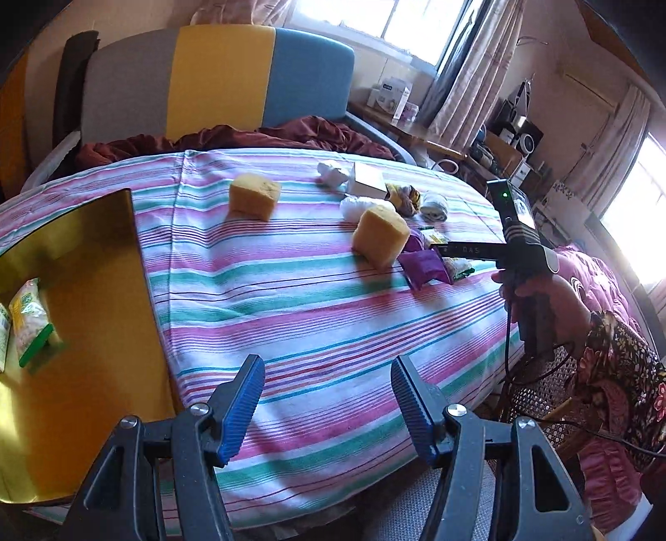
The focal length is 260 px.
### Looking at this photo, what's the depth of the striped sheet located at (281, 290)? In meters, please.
0.240 m.

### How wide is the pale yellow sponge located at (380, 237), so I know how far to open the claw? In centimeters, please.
5.7 cm.

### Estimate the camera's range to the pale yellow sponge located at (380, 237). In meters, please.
0.274 m.

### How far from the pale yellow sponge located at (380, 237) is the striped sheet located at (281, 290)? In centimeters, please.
12.2 cm.

